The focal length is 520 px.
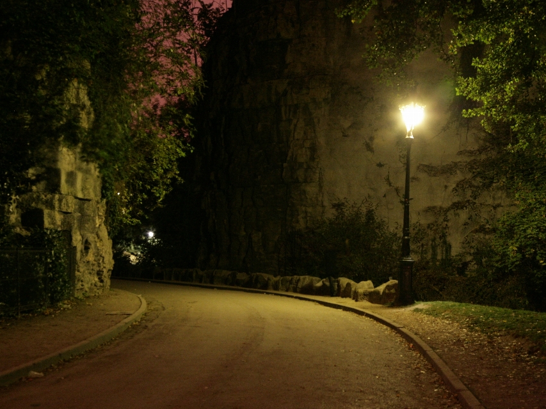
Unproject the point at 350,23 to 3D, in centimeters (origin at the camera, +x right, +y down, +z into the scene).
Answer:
(442, -1035, 2959)

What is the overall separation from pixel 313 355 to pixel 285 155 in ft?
73.1

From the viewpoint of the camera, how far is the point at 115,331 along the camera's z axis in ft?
35.8

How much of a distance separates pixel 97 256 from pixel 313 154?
14843 mm

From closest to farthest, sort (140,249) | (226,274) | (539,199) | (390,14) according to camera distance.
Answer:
1. (390,14)
2. (539,199)
3. (226,274)
4. (140,249)

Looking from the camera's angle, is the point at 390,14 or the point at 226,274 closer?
the point at 390,14

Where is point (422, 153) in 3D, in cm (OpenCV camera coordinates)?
(804, -278, 2801)

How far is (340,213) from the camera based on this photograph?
2768 centimetres

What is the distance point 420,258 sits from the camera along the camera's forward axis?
79.8 feet

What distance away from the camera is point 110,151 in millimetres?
15537

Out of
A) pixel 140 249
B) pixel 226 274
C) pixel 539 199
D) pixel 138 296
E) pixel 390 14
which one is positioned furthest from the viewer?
pixel 140 249

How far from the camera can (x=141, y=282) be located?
29.4 metres

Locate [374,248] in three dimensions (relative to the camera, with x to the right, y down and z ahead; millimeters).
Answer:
(4685, 2019, 23892)

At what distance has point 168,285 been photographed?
2690 cm

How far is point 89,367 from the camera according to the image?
7946 mm

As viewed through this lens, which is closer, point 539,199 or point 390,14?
point 390,14

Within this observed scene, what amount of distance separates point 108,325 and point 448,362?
7.18 meters

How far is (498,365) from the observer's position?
775cm

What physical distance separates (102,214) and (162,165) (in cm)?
319

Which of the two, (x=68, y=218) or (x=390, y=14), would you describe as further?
(x=68, y=218)

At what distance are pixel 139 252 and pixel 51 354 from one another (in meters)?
28.3

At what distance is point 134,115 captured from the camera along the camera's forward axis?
1895 cm

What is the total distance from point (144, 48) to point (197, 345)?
11.8 m
